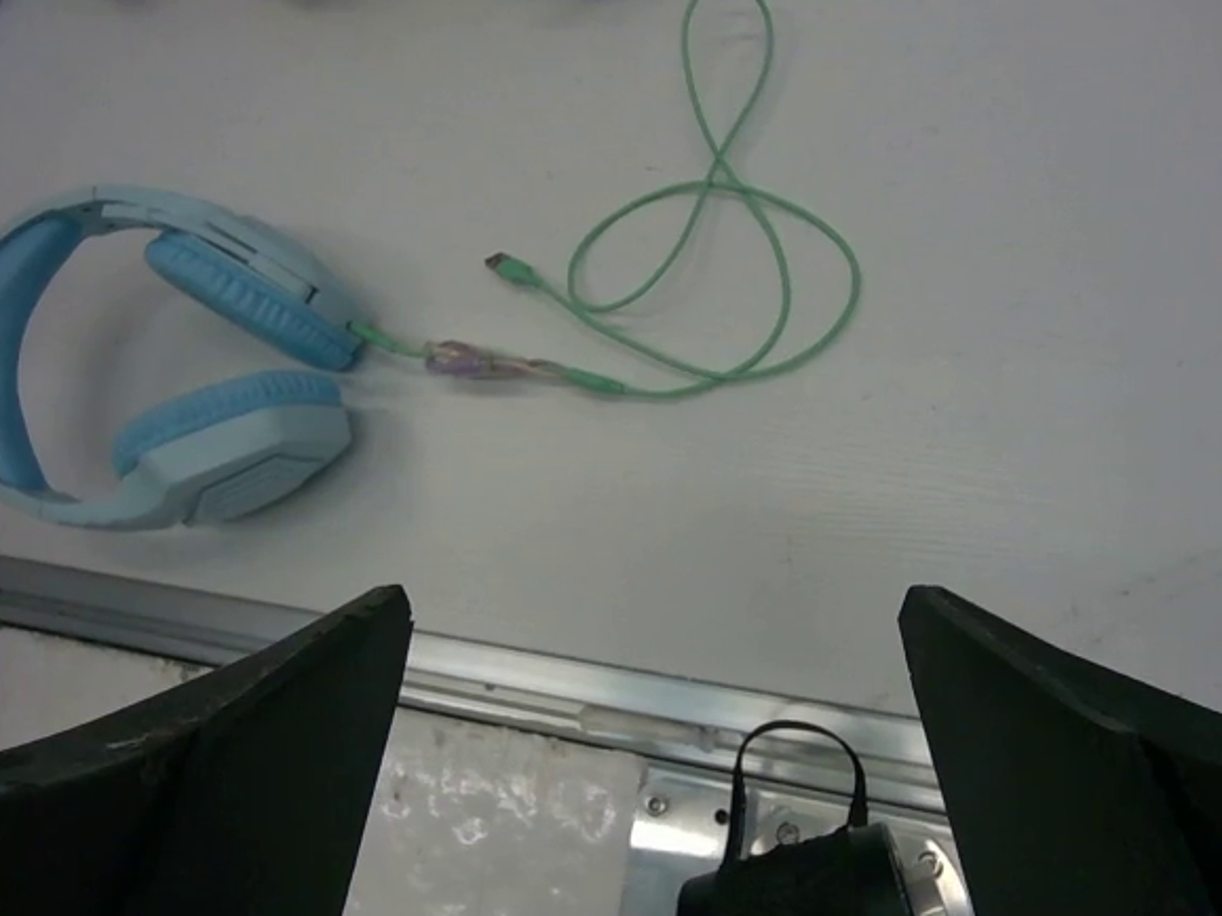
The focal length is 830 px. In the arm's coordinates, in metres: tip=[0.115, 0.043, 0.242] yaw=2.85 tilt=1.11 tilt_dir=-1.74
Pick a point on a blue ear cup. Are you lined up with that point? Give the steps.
Blue ear cup: at (218, 281)
Where the gripper would land if lowered straight down: (789, 648)
Error right in the picture ≈ -0.269 m
Error up in the picture ≈ 0.182 m
Picture right, in the arm's axes = (cos(yaw), sin(yaw)) = (cos(2.85), sin(2.85)) = (-0.958, 0.287)
Picture up, in the arm's axes = (-sin(yaw), cos(yaw)) = (-0.287, -0.958)
Move = error right × picture right + error up × picture up = -0.269 × (-0.958, 0.287) + 0.182 × (-0.287, -0.958) = (0.205, -0.252) m
Goal = tip + move = (0.115, 0.043) + (0.205, -0.252) = (0.320, -0.209) m
Length of the move = √(0.205² + (-0.252)²) = 0.325 m
Lined up (within 0.02 m)? 0.325 ≥ 0.02, so no
